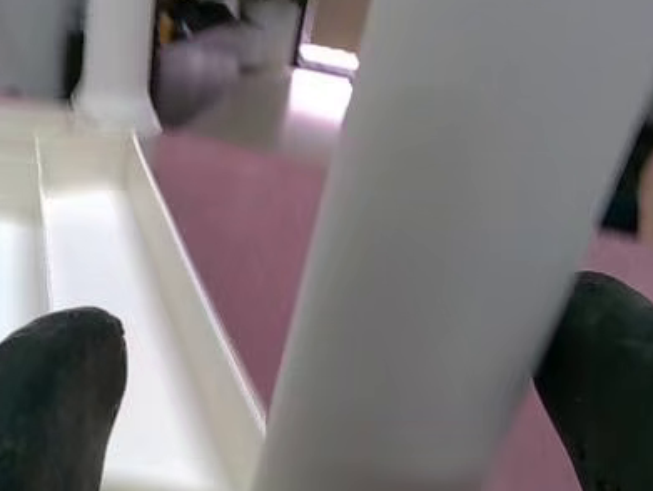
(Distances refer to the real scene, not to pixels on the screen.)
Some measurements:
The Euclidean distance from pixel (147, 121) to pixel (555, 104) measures 13.4 inches.
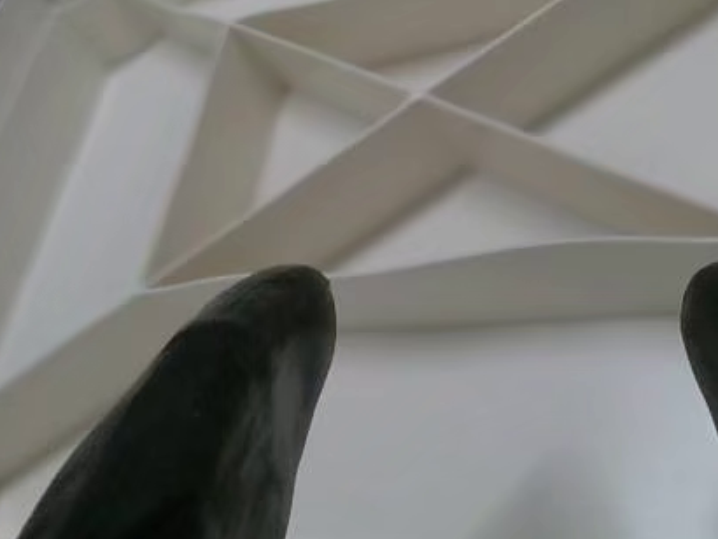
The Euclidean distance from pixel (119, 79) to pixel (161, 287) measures 6.6 inches.
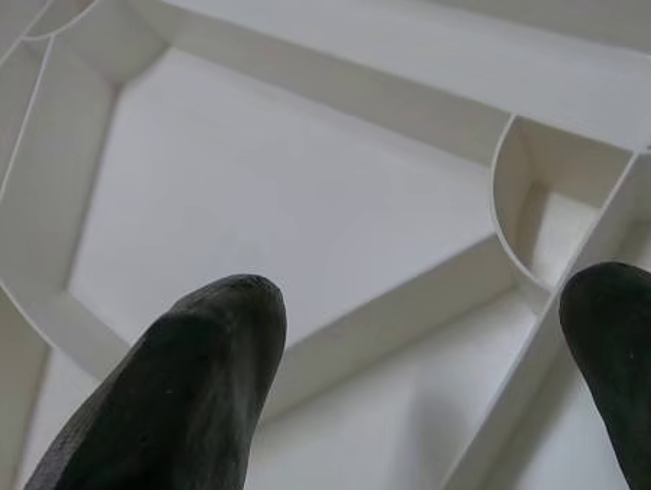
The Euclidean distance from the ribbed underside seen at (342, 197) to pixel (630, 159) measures 3.4 inches.
